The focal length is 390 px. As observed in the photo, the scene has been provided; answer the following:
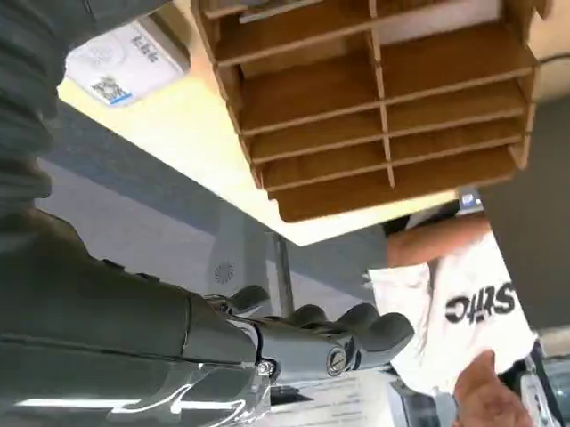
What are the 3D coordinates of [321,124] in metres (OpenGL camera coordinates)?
(0.028, 0.067, -0.288)

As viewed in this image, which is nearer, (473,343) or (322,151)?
(322,151)

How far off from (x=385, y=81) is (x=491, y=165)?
0.369 ft

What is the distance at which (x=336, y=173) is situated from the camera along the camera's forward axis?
294mm

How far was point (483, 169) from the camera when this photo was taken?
297mm

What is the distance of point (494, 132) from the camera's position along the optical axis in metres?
0.284

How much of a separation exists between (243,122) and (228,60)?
0.155ft

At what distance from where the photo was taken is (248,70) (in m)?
0.301

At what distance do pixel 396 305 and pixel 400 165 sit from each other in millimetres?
560

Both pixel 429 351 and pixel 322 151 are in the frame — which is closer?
pixel 322 151

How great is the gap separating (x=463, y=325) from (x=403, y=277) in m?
0.175

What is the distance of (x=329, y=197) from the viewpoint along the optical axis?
31.9cm

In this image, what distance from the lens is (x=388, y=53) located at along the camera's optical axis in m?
0.284

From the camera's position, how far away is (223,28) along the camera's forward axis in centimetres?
25.6

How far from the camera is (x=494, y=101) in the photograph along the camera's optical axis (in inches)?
10.67

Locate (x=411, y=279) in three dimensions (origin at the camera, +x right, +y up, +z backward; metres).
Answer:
(0.270, -0.141, -0.798)

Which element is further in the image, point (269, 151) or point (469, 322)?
point (469, 322)

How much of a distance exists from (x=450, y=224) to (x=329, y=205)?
559 millimetres

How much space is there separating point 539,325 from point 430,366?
0.581 metres

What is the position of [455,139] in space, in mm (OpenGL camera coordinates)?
(131, 57, -287)

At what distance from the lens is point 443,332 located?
808mm
